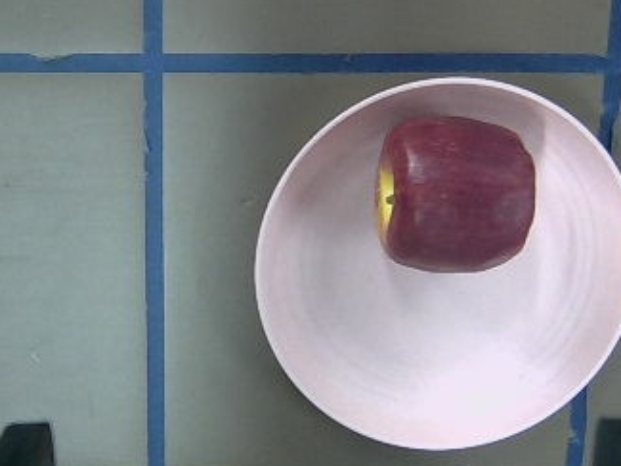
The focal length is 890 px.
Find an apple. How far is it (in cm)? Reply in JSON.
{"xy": [455, 176], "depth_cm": 39.6}
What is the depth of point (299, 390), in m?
0.50
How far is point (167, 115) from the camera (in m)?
0.47
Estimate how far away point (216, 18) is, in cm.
45.5
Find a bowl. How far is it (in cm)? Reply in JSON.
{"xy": [417, 358], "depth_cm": 48.9}
